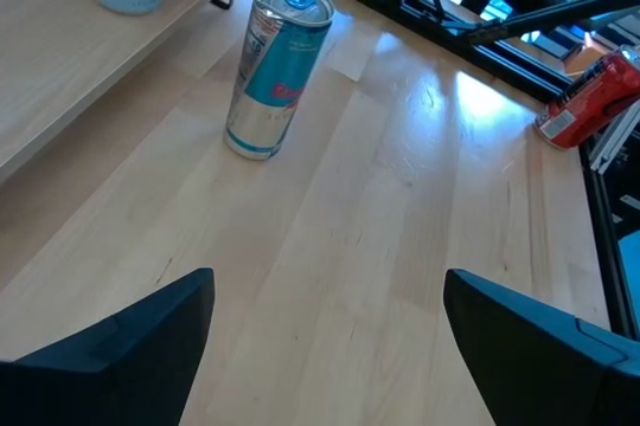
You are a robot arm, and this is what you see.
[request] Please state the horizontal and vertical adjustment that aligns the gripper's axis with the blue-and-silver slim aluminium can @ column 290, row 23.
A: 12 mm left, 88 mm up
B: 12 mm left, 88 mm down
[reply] A
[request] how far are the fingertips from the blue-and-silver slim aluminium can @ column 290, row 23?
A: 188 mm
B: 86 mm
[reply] A
